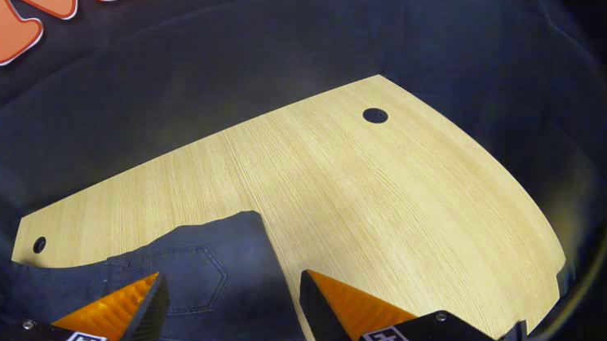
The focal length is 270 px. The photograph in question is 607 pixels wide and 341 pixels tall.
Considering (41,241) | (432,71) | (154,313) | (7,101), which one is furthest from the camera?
(432,71)

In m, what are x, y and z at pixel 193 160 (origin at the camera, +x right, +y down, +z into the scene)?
(-0.207, -0.022, 0.465)

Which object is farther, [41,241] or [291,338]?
[41,241]

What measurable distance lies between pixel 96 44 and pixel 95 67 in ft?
0.145

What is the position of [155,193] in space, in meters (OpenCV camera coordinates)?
(-0.265, 0.050, 0.416)

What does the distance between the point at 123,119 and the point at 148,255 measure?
27.3 centimetres

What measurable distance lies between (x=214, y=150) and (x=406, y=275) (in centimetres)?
40.9

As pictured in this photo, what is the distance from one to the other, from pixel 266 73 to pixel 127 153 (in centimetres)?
32.8

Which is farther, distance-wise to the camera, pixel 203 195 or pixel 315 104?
pixel 315 104

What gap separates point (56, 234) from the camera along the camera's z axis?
0.356 metres

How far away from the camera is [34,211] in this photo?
393 mm

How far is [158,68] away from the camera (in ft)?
1.095

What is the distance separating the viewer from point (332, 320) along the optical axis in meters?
0.101

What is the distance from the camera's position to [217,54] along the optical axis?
1.203 ft

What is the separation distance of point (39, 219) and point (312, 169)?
26.07 inches

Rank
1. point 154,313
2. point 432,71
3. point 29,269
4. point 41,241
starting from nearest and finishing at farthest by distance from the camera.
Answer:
point 154,313
point 29,269
point 41,241
point 432,71

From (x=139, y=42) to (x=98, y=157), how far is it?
0.924 feet

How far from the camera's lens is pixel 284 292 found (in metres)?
0.304

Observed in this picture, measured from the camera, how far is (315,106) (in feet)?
1.749

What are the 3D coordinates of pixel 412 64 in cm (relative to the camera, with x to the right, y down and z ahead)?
(31.5, -30.8, 61.2)

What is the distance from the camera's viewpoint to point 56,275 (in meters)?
0.291

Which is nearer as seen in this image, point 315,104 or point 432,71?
point 315,104

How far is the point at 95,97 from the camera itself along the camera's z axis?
0.306m
